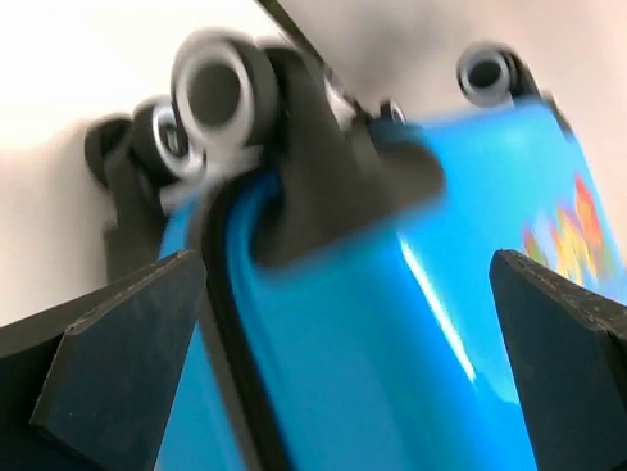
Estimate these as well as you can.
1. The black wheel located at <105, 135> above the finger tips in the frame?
Yes
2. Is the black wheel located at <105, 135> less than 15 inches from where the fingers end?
Yes
